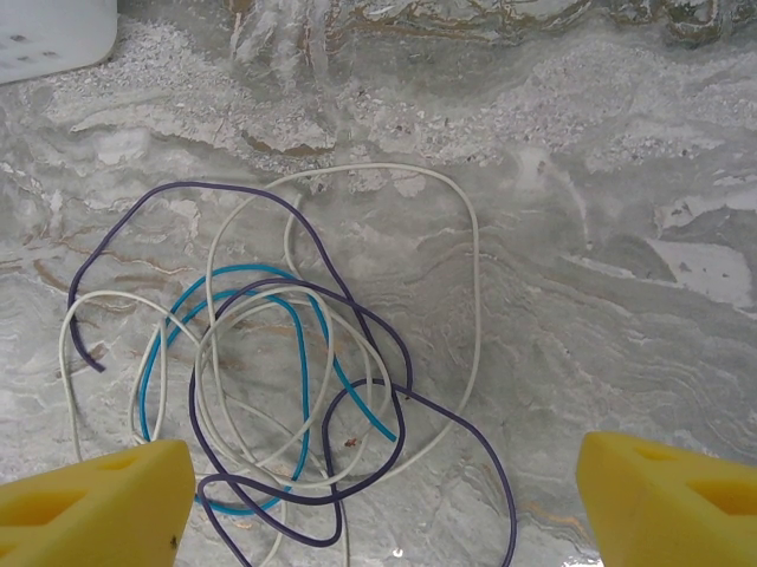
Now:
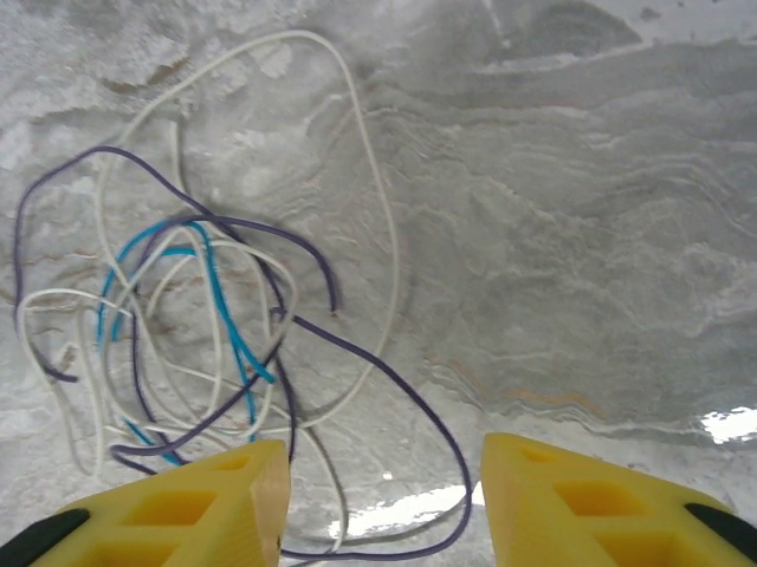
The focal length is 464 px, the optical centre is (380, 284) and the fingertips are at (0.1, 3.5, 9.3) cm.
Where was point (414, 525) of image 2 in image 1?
out of view
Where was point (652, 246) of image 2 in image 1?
[654, 422]
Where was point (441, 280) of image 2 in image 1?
[494, 399]
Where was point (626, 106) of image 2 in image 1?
[657, 320]
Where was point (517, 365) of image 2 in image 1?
[535, 483]
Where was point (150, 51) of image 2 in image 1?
[299, 129]
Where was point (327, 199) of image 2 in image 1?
[418, 304]
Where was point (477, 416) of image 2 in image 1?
[492, 518]
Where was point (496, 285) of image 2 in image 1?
[535, 415]
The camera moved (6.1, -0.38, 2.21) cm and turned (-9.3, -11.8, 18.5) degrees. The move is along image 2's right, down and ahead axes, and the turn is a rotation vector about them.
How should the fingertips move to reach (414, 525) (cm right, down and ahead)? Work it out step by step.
Same point in image 1: out of view, so can't triangulate
Depth ≈ 13.8 cm
Right of the camera = (x - centre x) · depth / focal length = (414 - 380) · 13.8 / 464 = 1.0 cm
Down from the camera = (y - centre y) · depth / focal length = (525 - 284) · 13.8 / 464 = 7.2 cm
From the fingertips = (right, down, depth) - fingertips = (1.0, 7.2, 13.8) - (0.1, 3.5, 9.3) = (0.9, 3.7, 4.5) cm
Between the fingers? no
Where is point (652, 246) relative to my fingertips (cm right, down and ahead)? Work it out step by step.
Same point in image 1: (654, 422)
Lens distortion: small
Corrected for the turn = (654, 422) rotated by (9.3, 11.8, -18.5) degrees = (818, 237)
Disparity in x = 818 - 652 = 166 px
Pixels from centre = 818 - 380 = 438 px
Depth = (focal length · move right - pixels from centre · move ahead) / disparity = (464 · 6.1 - 438 · 2.21) / 166 = (2830.4 - 967.98) / 166 = 1862.42 / 166 = 11.2 cm
Right of the camera = (x - centre x) · depth / focal length = (652 - 380) · 11.2 / 464 = 6.6 cm
Down from the camera = (y - centre y) · depth / focal length = (246 - 284) · 11.2 / 464 = -0.9 cm
From the fingertips = (right, down, depth) - fingertips = (6.6, -0.9, 11.2) - (0.1, 3.5, 9.3) = (6.5, -4.4, 1.9) cm
Between the fingers? no
